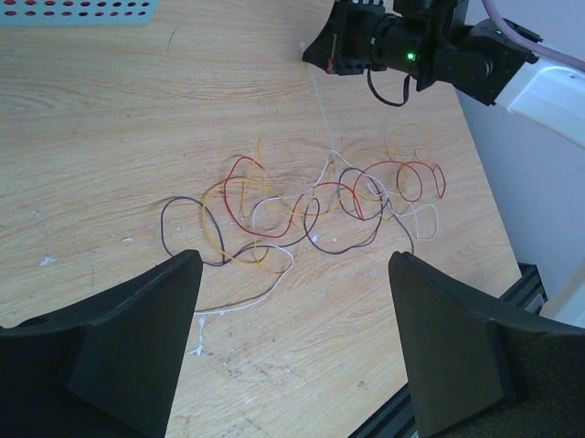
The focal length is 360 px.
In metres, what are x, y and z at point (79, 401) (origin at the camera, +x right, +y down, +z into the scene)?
(-0.042, 0.036, 0.069)

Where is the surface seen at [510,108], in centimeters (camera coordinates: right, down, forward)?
(21.8, -11.2, 35.5)

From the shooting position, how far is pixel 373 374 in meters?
0.490

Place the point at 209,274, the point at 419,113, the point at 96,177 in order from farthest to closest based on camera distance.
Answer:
the point at 419,113 → the point at 209,274 → the point at 96,177

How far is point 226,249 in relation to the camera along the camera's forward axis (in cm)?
40.5

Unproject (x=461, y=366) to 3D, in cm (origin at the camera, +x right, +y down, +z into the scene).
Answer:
(4.0, 3.5, 8.4)

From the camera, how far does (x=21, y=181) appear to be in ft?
1.017

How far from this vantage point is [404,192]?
614 mm

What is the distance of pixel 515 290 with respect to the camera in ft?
2.507

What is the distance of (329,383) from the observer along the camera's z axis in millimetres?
446

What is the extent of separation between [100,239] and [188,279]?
0.812 ft

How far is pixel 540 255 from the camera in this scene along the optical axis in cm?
81.9

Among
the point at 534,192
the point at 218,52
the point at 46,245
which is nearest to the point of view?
the point at 46,245

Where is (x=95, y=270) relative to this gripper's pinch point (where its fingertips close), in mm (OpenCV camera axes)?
(-176, 29, 178)

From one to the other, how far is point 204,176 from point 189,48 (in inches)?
6.43

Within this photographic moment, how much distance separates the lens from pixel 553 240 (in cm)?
79.0

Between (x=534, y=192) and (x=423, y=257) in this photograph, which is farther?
(x=534, y=192)

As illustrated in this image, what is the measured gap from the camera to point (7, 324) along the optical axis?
0.285 meters

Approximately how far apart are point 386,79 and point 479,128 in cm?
33.8

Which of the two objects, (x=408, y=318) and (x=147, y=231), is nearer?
(x=408, y=318)

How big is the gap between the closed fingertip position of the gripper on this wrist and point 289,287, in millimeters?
300

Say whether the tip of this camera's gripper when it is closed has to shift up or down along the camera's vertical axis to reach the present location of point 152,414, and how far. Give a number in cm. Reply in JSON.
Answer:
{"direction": "down", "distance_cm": 3.7}

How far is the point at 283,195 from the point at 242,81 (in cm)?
16.0

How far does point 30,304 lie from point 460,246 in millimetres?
659

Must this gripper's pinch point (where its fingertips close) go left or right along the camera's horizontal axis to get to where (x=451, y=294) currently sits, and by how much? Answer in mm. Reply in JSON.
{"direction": "right", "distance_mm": 48}

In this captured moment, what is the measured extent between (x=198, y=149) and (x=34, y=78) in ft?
0.539
